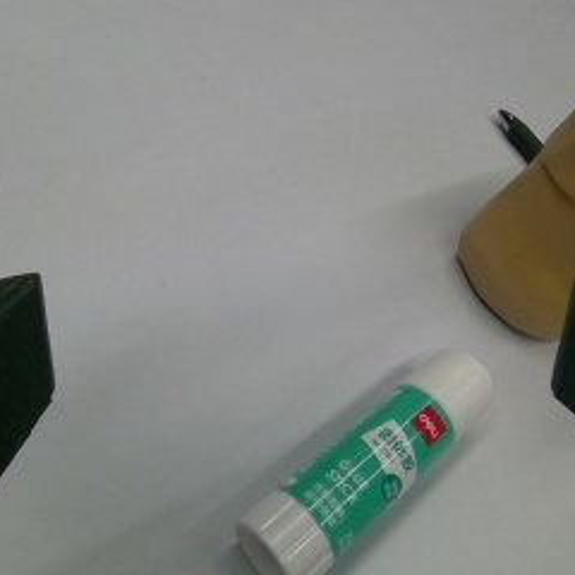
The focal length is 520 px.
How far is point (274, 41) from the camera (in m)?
0.322
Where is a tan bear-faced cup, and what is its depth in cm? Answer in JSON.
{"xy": [569, 221], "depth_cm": 18.8}
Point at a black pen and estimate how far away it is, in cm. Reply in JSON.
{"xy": [523, 140], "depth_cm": 30.4}
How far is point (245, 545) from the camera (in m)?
0.145
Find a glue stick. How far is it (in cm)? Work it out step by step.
Location: (300, 528)
Endpoints: (343, 437), (396, 499)
Size in pixels = √((396 - 343)² + (499 - 437)²) = 82 px
True size ≈ 2.3 cm
Distance from the camera = focal length × true size / size in pixels = 520 × 2.3 / 82 = 14.6 cm
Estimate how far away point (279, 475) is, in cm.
16.7
